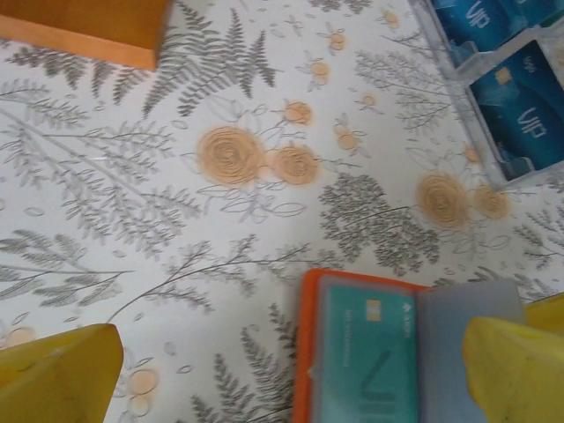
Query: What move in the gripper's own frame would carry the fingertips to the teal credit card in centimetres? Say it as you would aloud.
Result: four centimetres right, then seven centimetres down, then five centimetres forward
